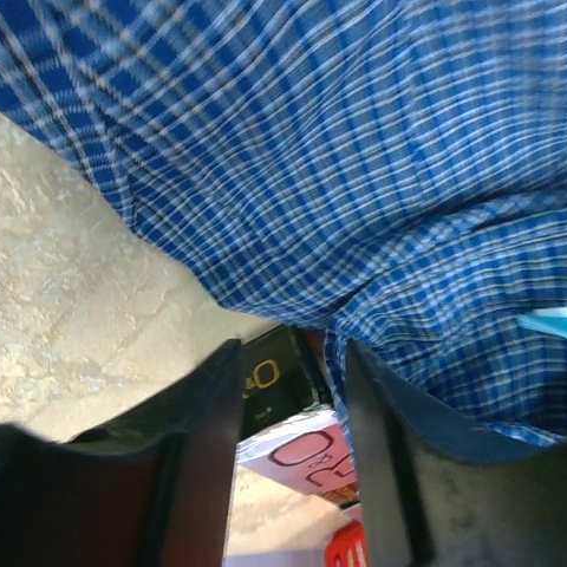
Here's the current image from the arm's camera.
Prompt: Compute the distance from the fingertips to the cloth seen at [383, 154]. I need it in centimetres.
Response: 6.5 cm.

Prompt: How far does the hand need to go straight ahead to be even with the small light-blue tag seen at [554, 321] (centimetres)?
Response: 1.0 cm.

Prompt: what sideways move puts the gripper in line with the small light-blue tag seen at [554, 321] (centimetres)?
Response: 8.8 cm right.

